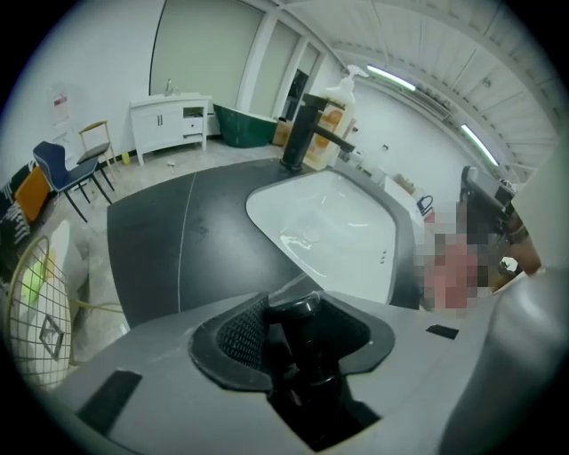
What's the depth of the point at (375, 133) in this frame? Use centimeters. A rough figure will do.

330 centimeters

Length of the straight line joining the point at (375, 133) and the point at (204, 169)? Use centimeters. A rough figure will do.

474 centimeters

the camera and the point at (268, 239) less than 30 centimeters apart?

yes

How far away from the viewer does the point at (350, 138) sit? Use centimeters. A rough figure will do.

384 centimeters

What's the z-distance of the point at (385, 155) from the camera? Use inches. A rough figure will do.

134 inches

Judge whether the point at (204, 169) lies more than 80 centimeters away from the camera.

yes

